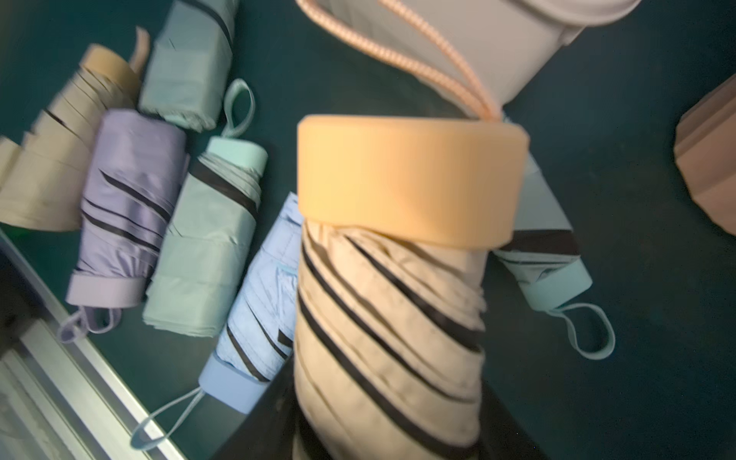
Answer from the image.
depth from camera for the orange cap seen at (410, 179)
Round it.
5 cm
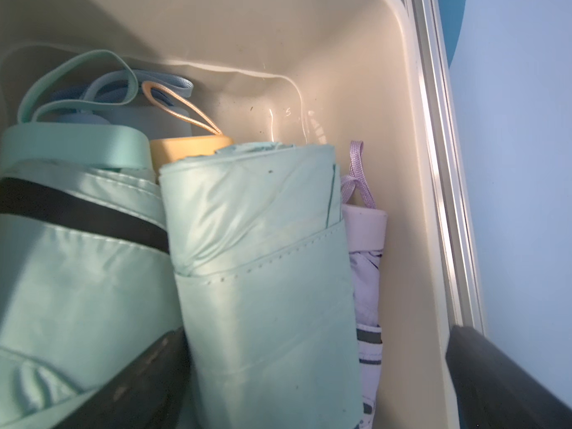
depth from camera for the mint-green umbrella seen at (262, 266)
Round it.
9 cm
